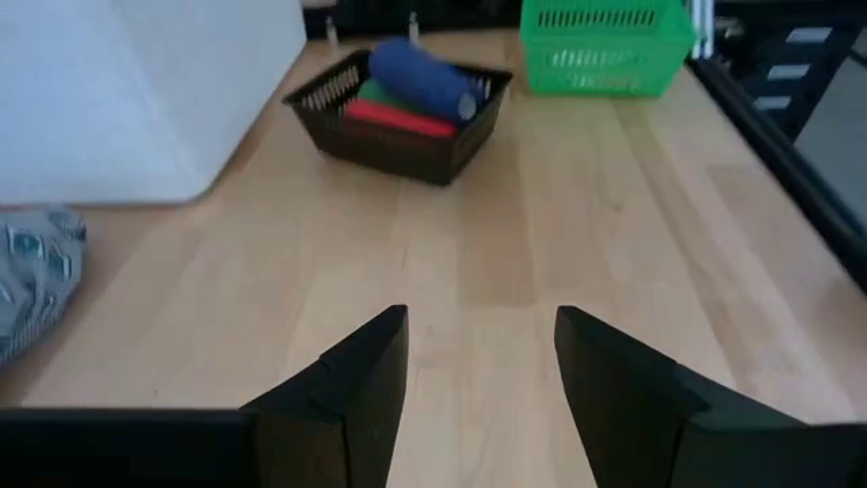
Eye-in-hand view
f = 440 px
To avoid a collision with the blue roll, should the gripper sidestep left or right?
Answer: Right.
Judging by the photo, is the cloth at pixel x=44, y=235 left of the gripper fingertips or right of them?
Answer: Left.
In the image, to move the blue roll to the cloth at pixel x=44, y=235, is the direction down or up?
Answer: Down.
